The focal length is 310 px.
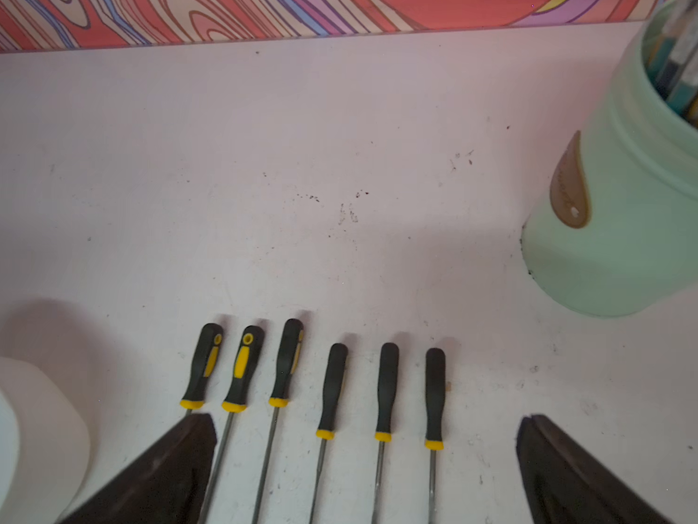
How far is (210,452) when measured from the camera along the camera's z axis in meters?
0.10

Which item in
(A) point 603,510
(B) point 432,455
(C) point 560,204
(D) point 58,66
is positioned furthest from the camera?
(D) point 58,66

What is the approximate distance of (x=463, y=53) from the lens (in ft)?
1.18

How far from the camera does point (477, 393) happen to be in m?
0.23

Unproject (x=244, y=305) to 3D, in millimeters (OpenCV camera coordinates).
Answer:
(-94, 36, 296)

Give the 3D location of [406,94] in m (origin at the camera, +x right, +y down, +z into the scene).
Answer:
(0.066, -0.179, 0.353)

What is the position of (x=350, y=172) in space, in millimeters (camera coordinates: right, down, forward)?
(2, -88, 328)

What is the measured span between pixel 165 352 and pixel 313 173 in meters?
0.21

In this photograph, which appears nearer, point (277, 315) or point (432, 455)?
point (432, 455)

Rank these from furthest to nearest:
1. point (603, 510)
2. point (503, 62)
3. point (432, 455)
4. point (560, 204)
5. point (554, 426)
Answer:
point (503, 62) > point (432, 455) > point (560, 204) > point (554, 426) > point (603, 510)

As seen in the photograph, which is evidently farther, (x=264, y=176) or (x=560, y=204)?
(x=264, y=176)

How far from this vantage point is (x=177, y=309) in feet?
1.01

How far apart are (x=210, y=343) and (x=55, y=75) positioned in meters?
0.52

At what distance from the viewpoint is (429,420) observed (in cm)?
21.8

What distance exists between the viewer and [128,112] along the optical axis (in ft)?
1.44

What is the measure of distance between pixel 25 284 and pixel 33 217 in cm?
8.5

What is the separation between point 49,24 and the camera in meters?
0.53

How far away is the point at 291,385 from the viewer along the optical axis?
26.1 centimetres

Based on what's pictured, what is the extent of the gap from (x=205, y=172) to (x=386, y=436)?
0.32 metres

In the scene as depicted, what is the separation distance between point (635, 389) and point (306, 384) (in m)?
0.24

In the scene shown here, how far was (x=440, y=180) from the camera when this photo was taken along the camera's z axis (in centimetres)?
30.2

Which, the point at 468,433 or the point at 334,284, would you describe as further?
the point at 334,284

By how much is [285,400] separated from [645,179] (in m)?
0.25
